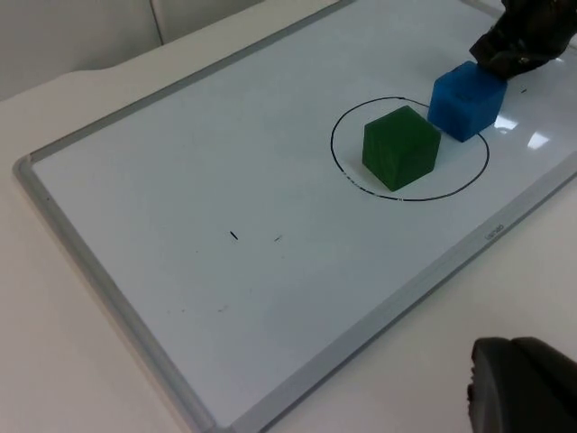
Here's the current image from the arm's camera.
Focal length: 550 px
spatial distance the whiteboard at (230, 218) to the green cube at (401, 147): 16.9 cm.
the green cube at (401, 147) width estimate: 7.4 cm.
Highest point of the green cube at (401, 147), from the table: 5.7 cm.
